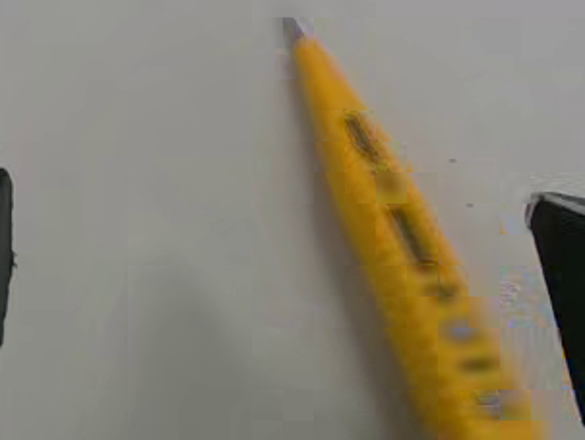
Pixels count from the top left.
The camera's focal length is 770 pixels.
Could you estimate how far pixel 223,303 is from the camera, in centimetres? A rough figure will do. approximately 15 cm
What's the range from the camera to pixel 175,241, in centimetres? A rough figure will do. approximately 16 cm
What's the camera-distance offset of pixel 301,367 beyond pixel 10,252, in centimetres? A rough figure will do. approximately 5 cm
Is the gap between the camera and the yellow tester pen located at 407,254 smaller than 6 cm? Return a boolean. false
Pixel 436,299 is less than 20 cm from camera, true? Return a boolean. true
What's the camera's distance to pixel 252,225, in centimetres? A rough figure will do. approximately 16 cm
